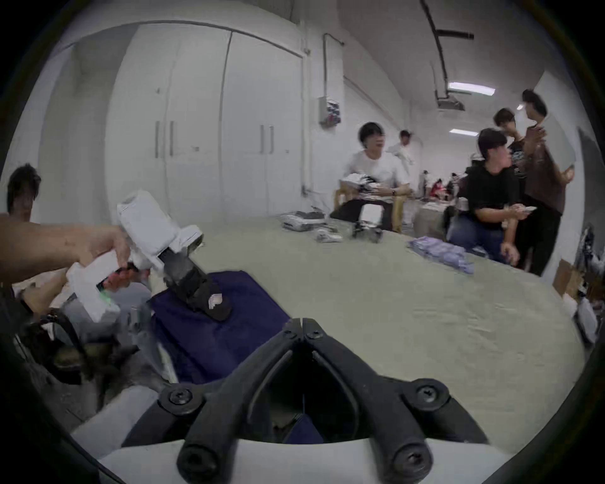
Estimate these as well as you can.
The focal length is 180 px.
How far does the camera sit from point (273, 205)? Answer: 1761 millimeters
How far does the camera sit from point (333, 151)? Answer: 2266 millimeters
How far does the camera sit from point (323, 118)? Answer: 1867 millimeters
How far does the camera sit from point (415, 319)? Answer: 353 millimeters
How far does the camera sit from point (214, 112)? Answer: 1062 millimeters
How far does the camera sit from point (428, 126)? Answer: 6069 millimeters
